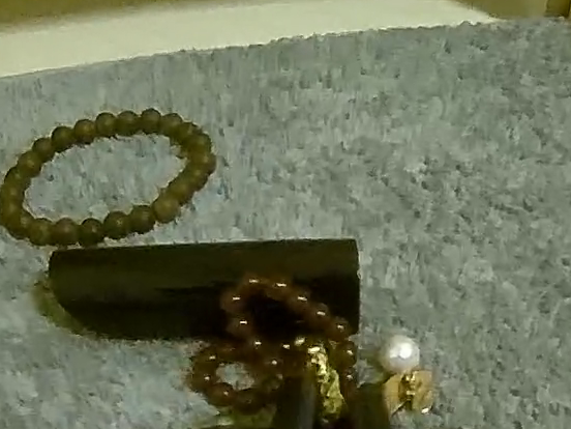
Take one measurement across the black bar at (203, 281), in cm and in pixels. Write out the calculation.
True size ≈ 2.4 cm
Edge pixels: (202, 242), (205, 339)
Apparent size = √((205 − 202)² + (339 − 242)²) = 97 px
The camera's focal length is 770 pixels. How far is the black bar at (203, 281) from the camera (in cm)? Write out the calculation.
Distance = focal length × true size ÷ apparent size = 770 × 2.4 ÷ 97 = 19.1 cm
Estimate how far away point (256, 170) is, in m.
0.236
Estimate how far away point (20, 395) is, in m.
0.173
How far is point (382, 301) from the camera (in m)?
0.199
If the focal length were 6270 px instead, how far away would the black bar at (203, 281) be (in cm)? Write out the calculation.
Distance = focal length × true size ÷ apparent size = 6270 × 2.4 ÷ 97 = 155.1 cm
